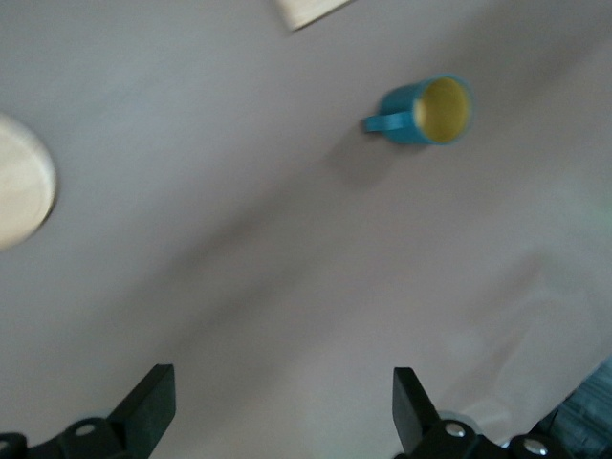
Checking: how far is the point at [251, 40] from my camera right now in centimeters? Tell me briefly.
Its depth is about 44 cm.
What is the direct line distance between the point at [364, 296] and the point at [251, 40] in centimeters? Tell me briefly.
They're about 38 cm apart.
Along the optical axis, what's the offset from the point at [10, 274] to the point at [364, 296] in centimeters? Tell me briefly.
Just about 16 cm.
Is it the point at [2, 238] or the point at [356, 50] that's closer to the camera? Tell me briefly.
Looks like the point at [2, 238].
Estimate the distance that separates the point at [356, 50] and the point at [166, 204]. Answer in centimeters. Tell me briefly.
Straight line: 31 cm.
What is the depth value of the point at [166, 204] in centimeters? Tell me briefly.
Looks like 45 cm.
